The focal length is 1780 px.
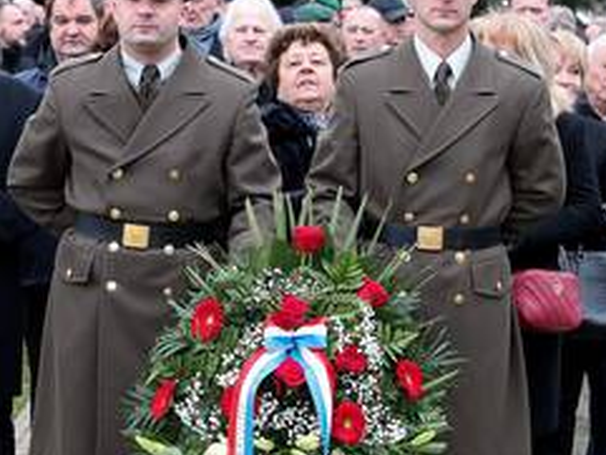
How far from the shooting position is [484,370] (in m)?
5.61

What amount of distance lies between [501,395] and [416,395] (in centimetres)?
49

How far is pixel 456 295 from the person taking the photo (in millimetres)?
5569

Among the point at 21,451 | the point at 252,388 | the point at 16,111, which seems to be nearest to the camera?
the point at 252,388

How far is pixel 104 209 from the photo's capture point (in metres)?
5.64

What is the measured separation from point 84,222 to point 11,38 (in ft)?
17.5

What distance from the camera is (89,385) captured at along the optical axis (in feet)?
18.6

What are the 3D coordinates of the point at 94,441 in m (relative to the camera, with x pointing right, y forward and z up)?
(-0.67, 5.66, -0.68)

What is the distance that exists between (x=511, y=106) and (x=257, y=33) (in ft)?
6.32

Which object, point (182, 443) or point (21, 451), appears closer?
point (182, 443)

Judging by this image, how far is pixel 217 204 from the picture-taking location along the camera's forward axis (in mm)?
5687

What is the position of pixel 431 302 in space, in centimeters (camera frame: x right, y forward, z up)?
(40, 558, -24)

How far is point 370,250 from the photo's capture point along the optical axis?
5.34m

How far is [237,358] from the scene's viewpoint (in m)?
5.19

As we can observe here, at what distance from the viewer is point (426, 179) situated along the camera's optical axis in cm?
560

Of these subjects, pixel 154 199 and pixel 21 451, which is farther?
pixel 21 451

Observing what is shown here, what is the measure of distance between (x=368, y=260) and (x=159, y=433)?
824 millimetres

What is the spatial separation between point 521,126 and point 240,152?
2.93 feet

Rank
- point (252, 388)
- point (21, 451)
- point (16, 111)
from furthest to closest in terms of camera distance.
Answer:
point (21, 451) → point (16, 111) → point (252, 388)

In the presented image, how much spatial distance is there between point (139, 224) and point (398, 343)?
3.08 ft

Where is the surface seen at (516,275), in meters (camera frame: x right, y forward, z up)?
(0.74, 6.21, -0.17)

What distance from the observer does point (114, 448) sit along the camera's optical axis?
562cm
